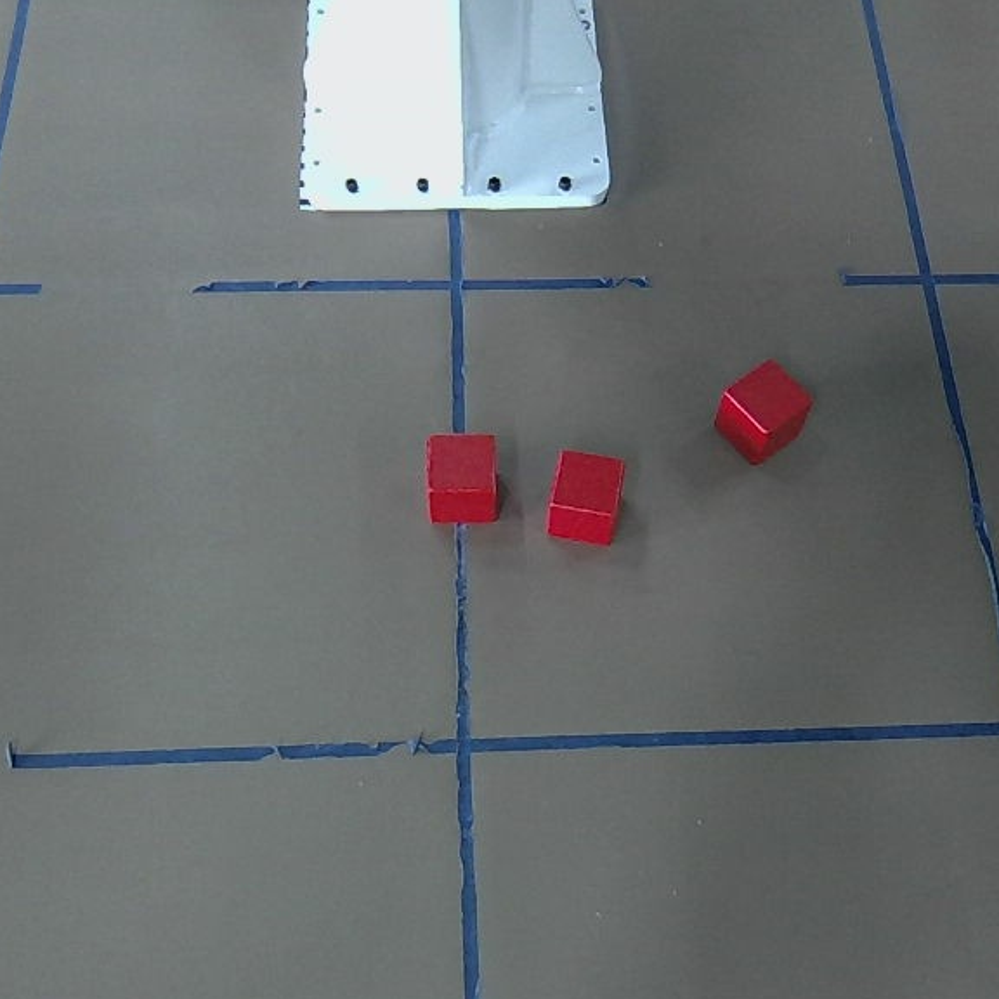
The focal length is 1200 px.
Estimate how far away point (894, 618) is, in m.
0.888
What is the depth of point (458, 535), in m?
0.898
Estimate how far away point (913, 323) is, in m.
1.007
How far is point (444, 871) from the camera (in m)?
0.799
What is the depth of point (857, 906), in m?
0.800
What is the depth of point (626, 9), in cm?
113.3
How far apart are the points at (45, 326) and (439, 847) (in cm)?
53.2
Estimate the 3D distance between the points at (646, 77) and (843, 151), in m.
0.193
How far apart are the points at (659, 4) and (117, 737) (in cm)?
83.3
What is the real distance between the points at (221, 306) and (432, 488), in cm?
25.7
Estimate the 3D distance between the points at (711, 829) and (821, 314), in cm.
45.3
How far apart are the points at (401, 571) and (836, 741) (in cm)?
33.8
